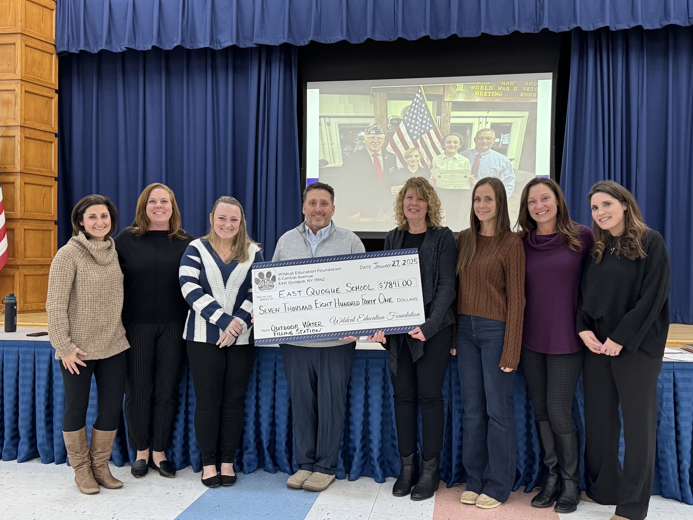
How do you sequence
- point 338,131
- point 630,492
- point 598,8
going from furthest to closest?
point 338,131
point 598,8
point 630,492

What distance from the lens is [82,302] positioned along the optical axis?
2.18m

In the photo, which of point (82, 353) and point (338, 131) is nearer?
point (82, 353)

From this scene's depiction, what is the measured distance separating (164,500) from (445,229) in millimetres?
1681

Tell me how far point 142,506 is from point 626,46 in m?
5.28

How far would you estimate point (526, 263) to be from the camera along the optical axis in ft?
7.03

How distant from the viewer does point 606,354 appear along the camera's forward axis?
199 centimetres

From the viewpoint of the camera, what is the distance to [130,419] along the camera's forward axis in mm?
2398

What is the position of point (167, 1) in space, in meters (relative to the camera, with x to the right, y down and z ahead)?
(-1.78, -2.57, 5.11)

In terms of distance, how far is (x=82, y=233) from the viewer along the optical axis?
2.24m

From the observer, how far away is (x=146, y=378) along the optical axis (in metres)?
2.37

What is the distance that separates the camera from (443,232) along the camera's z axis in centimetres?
224

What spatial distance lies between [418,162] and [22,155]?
3851mm

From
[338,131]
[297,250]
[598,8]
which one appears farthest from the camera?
[338,131]

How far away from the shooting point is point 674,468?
2197 millimetres

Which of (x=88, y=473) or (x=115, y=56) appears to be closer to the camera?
(x=88, y=473)

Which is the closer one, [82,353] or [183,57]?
[82,353]

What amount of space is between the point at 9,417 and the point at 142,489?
92 centimetres

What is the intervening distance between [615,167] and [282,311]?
3.94 meters

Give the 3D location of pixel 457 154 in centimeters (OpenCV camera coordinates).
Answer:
(109, -104, 502)

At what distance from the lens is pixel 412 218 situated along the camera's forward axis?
2.27 meters

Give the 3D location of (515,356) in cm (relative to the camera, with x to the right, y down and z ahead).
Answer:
(68, 39, 206)

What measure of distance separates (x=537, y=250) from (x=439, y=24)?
10.8 feet
